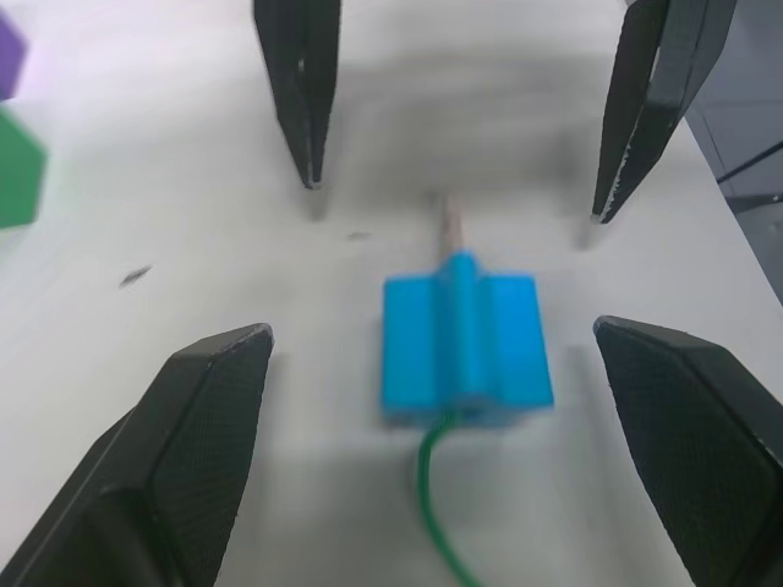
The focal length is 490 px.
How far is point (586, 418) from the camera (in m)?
0.105
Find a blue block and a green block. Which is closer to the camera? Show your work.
Blue block: pixel (463, 336), depth ≈ 8.7 cm
Green block: pixel (22, 159), depth ≈ 14.1 cm
Depths: 8.7 < 14.1
Answer: blue block
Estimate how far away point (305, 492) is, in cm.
10.1
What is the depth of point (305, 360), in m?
0.116
